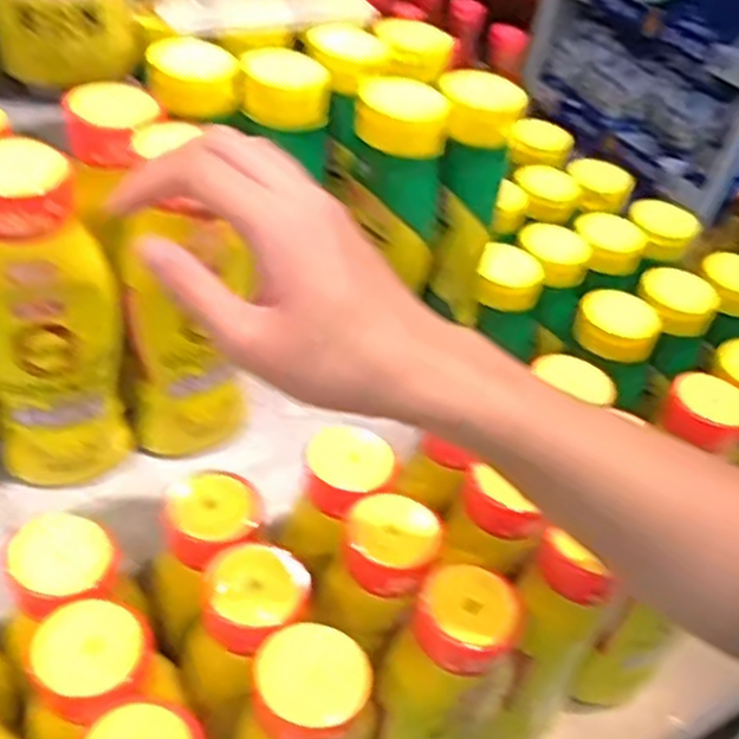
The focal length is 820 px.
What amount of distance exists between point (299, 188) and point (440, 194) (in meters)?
0.24

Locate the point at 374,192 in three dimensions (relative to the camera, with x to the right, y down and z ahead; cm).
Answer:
(0.3, -11.4, 53.8)

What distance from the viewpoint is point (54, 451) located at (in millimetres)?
512

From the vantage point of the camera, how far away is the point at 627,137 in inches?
75.51

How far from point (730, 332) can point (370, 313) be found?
1.498 ft

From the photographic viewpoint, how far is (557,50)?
2.00 meters

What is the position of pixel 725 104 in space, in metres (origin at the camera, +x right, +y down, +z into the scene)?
(0.725, -0.539, 1.729)

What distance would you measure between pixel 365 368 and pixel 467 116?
260 mm

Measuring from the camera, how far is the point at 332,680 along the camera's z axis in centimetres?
38.3

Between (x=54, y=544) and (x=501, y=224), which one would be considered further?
(x=501, y=224)

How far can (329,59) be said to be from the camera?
0.56 metres

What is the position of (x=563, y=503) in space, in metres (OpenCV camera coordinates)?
(0.082, 0.057, 0.350)

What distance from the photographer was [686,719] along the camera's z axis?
1.882ft

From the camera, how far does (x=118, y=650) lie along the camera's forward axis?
382 millimetres

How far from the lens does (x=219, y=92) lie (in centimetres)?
52.8

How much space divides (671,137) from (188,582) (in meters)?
1.70

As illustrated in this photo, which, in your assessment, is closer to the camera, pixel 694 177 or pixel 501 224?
pixel 501 224

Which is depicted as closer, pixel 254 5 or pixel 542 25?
pixel 254 5

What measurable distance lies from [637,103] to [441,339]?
68.68 inches

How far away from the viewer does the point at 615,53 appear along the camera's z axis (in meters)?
1.96

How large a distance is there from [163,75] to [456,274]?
235 mm

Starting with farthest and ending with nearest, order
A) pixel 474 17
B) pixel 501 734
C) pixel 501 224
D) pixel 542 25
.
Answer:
pixel 542 25
pixel 474 17
pixel 501 224
pixel 501 734

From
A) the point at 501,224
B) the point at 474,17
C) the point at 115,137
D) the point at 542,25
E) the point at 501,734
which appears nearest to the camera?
the point at 115,137
